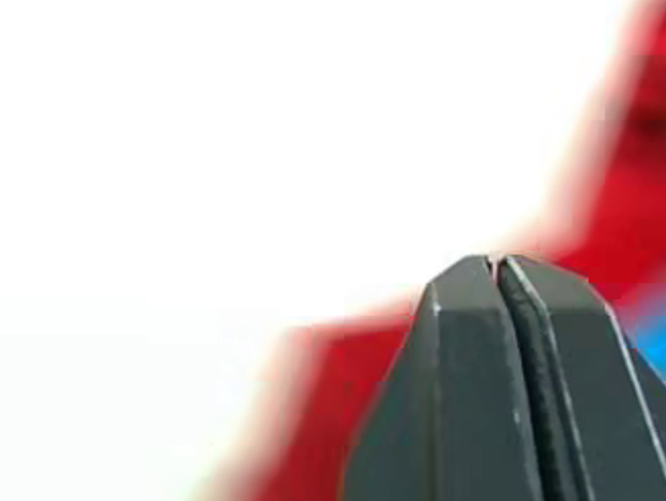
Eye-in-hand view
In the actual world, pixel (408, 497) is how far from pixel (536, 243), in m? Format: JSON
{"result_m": 0.083}
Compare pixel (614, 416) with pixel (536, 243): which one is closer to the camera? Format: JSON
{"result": "pixel (614, 416)"}
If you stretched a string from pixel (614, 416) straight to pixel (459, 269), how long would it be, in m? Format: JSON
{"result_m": 0.026}
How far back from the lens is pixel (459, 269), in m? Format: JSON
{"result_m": 0.084}
